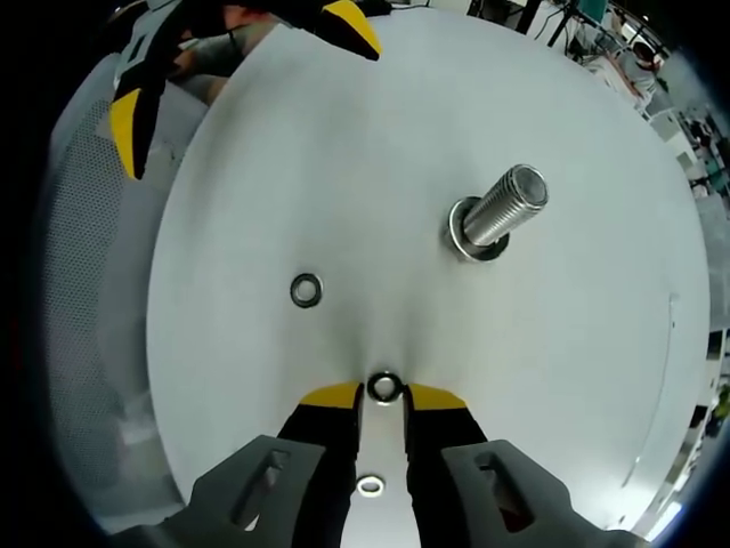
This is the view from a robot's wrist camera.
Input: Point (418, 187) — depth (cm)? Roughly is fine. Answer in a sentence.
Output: The depth of point (418, 187) is 14 centimeters.
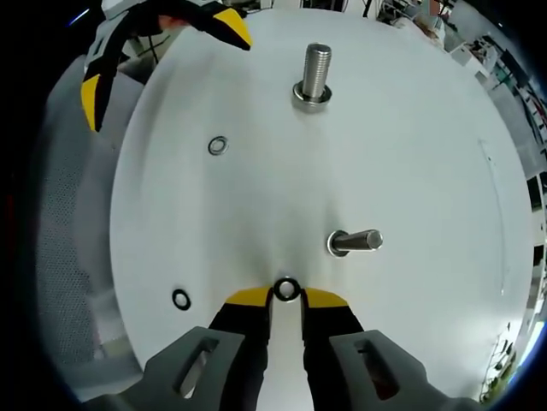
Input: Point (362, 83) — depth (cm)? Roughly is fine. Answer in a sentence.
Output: The depth of point (362, 83) is 16 centimeters.
